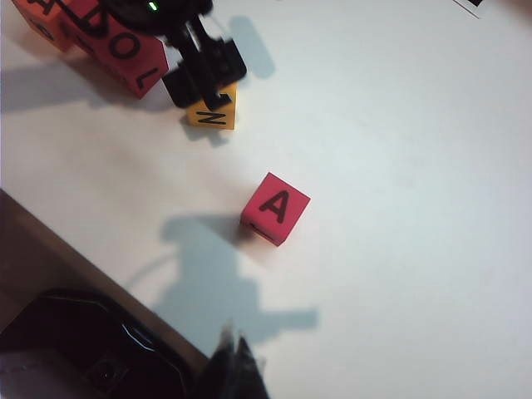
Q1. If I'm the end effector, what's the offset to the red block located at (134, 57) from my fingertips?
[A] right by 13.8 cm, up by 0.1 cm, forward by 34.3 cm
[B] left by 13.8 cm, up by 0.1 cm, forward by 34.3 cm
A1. B

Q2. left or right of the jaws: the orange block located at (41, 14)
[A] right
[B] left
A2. B

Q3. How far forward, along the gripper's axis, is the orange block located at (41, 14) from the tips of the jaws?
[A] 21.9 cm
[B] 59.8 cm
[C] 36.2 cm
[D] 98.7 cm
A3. C

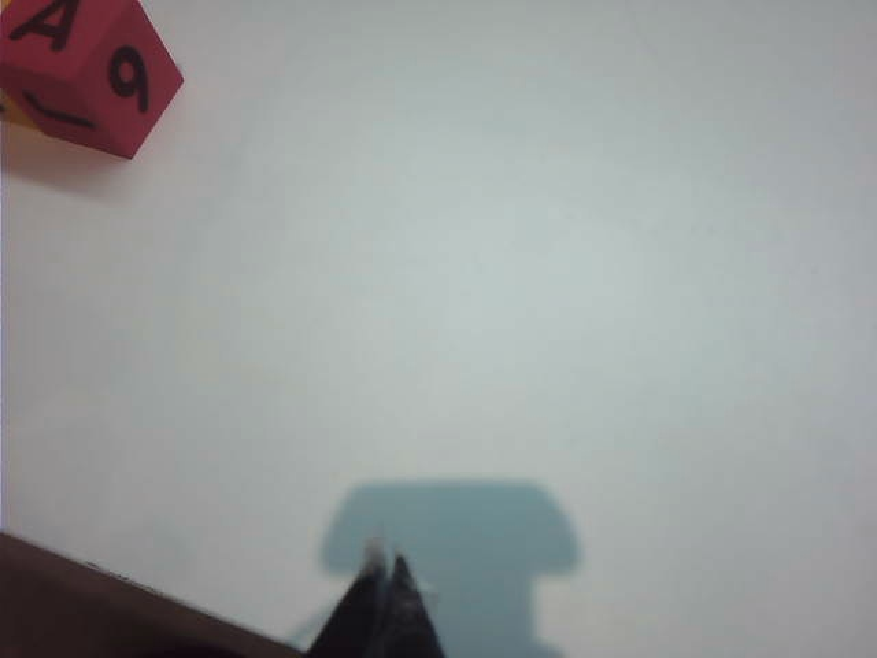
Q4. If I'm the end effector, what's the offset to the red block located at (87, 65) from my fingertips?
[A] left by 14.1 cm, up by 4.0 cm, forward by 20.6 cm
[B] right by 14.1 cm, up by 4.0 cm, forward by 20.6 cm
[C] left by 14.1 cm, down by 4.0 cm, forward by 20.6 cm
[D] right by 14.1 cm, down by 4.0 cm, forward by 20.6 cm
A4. A

